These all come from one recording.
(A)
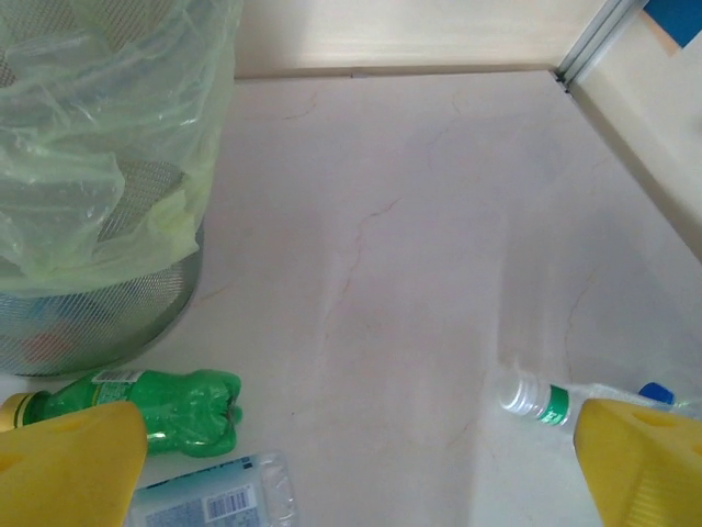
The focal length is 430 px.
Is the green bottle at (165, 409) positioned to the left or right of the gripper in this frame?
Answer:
left
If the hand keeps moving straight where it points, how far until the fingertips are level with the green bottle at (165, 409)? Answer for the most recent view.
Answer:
150 mm
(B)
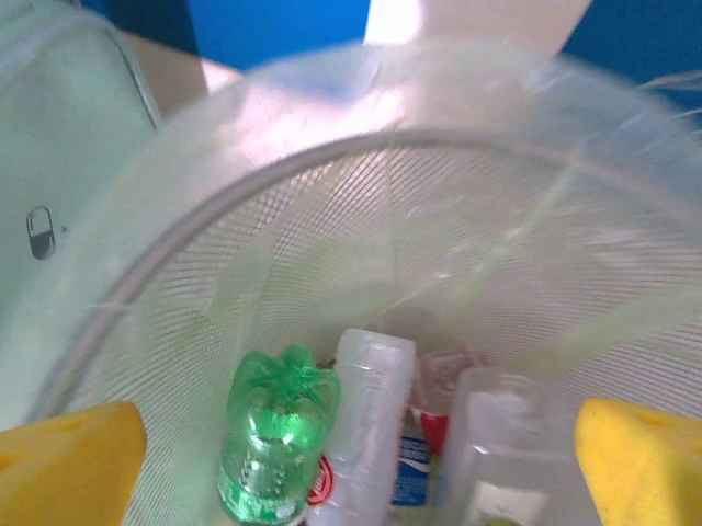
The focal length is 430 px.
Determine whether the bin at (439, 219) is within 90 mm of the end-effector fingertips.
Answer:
no
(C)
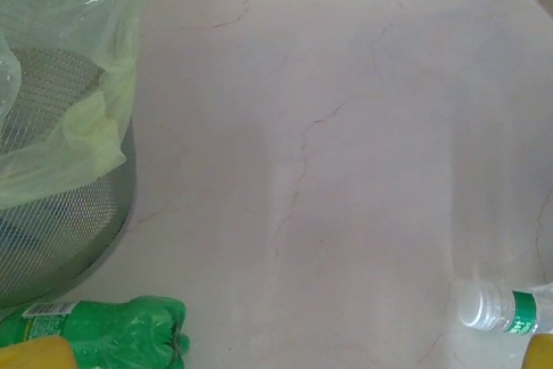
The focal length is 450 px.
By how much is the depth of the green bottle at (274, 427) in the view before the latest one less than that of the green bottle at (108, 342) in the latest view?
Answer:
55 mm
